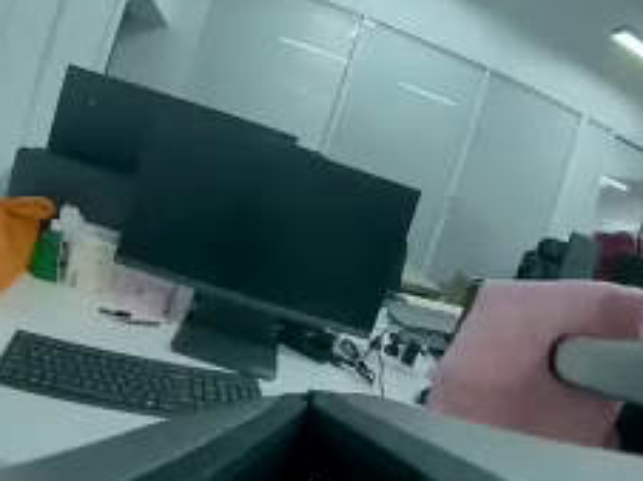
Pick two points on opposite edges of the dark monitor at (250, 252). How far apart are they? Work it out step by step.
True size ≈ 52.2 cm
Edge pixels: (130, 219), (384, 290)
Size in the image = √((384 − 130)² + (290 − 219)²) = 264 px
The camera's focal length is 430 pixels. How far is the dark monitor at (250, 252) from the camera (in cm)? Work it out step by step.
Depth = focal length × true size / size in the image = 430 × 52.2 / 264 = 85.0 cm
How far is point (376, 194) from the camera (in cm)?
82.9
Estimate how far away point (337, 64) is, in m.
3.363
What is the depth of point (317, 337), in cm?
98.3
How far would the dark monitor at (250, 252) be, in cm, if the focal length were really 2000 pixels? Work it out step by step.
Depth = focal length × true size / size in the image = 2000 × 52.2 / 264 = 395.5 cm
